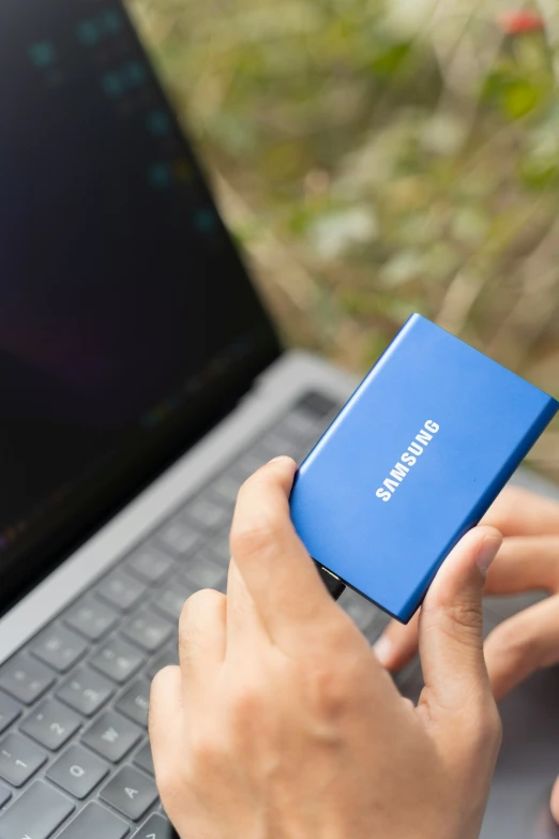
Please work out how wide the keyboard key located at x=77, y=772 is.
Answer:
1.5 centimeters
